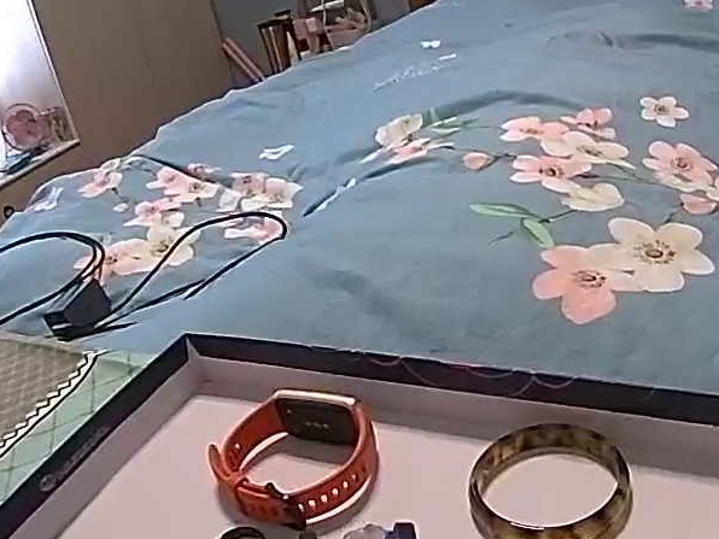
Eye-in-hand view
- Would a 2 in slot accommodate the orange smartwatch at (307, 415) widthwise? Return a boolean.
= false
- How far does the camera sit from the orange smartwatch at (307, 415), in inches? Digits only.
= 12.9
